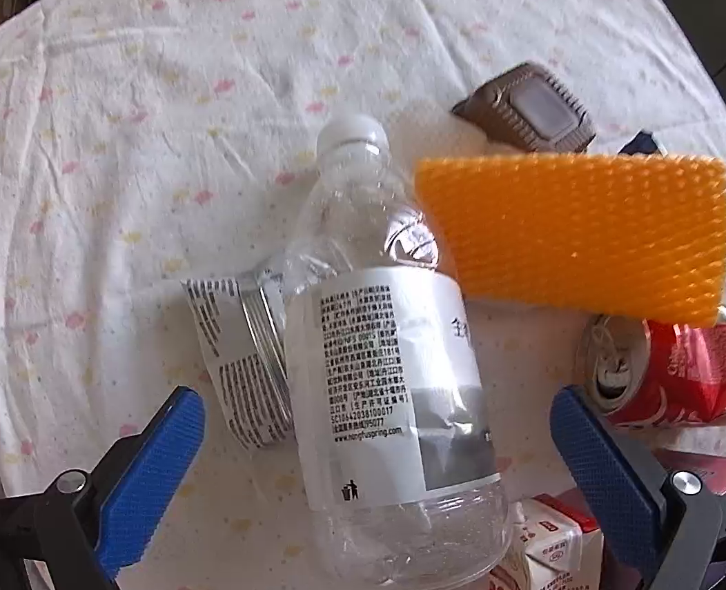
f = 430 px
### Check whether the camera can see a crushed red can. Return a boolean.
true

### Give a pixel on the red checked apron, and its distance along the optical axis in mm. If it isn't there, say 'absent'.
absent

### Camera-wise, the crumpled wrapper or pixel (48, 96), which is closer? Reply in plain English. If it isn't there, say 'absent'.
The crumpled wrapper is the nearer one.

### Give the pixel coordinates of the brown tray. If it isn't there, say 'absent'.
(527, 107)

